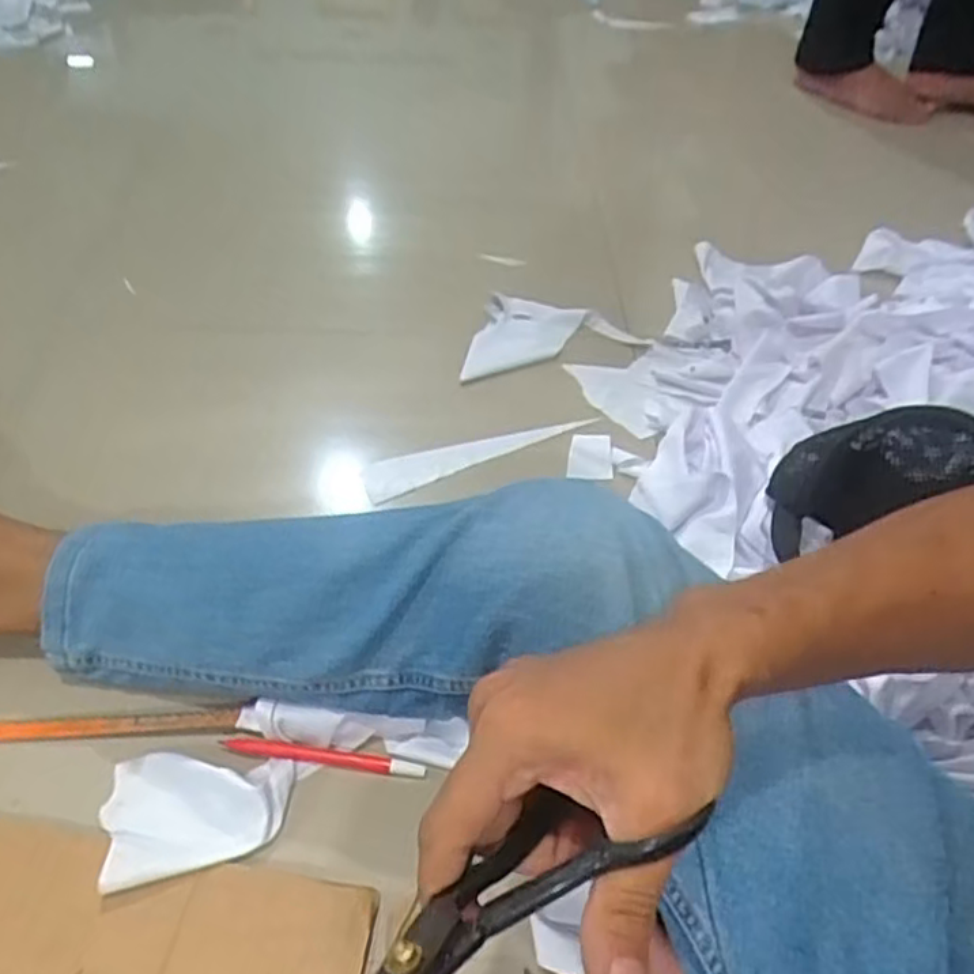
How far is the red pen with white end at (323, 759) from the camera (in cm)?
54.8
